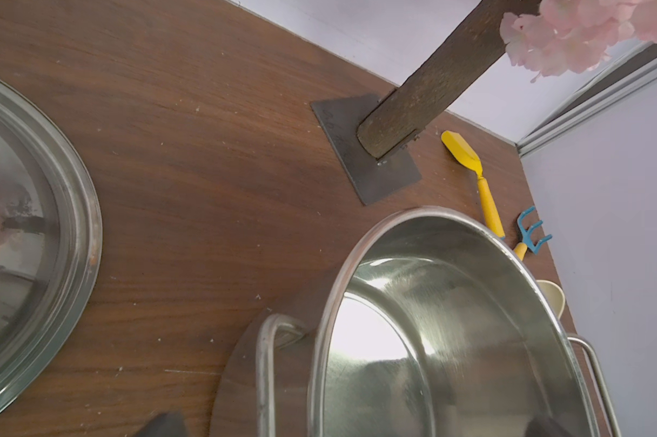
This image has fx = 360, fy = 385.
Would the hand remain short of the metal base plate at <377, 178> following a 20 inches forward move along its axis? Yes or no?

No.

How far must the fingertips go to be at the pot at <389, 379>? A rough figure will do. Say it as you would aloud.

Twelve inches.

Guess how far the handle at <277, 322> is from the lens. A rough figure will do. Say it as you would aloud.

Seven inches.

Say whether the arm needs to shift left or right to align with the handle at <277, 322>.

Left.

